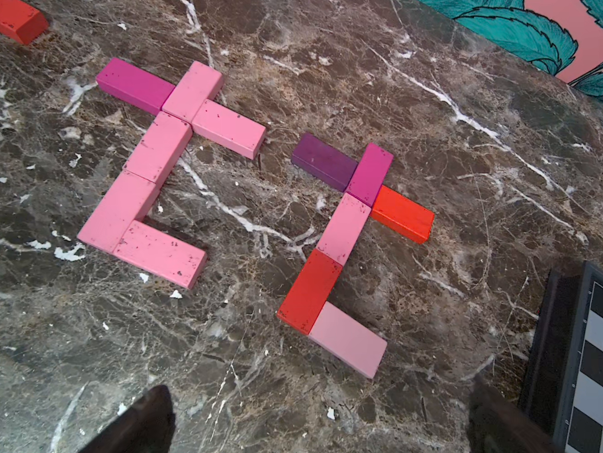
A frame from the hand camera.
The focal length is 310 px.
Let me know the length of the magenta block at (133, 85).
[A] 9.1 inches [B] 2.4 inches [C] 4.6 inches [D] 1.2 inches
[B]

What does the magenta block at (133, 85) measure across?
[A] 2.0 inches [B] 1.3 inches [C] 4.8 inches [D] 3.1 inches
[B]

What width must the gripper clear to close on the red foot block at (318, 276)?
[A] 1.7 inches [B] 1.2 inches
[B]

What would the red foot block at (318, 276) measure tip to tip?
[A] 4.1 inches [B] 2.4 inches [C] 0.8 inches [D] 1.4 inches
[B]

